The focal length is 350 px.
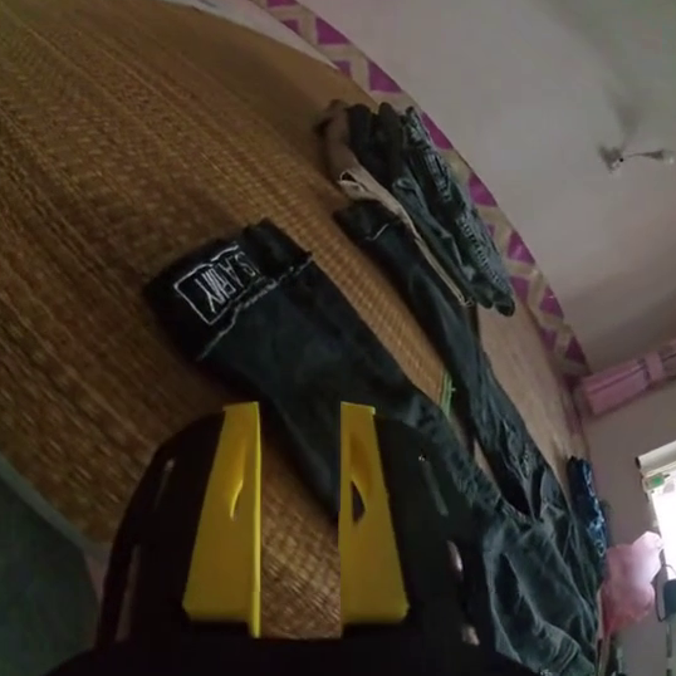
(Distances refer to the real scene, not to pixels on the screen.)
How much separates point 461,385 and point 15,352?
1.515ft

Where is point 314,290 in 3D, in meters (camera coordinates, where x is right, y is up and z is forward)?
(-0.018, 0.037, 0.276)

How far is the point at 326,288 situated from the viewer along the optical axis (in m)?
0.288

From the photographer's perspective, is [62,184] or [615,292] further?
[615,292]

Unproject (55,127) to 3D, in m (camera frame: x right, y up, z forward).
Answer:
(-0.197, 0.166, 0.185)

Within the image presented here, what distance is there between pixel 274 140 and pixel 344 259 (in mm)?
201

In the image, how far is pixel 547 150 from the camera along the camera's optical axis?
147.4 cm

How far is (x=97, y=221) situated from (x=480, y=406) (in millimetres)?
494

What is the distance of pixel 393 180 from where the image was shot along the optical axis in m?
0.489

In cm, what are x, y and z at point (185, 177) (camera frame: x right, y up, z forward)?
(-11.9, 13.4, 25.9)

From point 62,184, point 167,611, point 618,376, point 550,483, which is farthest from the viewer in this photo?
point 618,376

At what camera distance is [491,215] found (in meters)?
1.735

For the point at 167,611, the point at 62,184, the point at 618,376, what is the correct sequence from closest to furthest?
1. the point at 167,611
2. the point at 62,184
3. the point at 618,376

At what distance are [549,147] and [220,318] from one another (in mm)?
1932

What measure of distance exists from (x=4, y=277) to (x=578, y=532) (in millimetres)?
1123

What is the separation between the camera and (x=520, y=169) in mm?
1571

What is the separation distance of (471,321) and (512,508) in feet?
1.215

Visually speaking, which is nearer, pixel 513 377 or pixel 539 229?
pixel 513 377

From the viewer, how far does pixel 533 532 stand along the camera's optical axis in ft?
1.521

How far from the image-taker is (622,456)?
4.614ft

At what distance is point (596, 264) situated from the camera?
166.2 cm

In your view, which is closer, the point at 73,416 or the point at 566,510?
the point at 73,416

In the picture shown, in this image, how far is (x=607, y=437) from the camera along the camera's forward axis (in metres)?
1.537
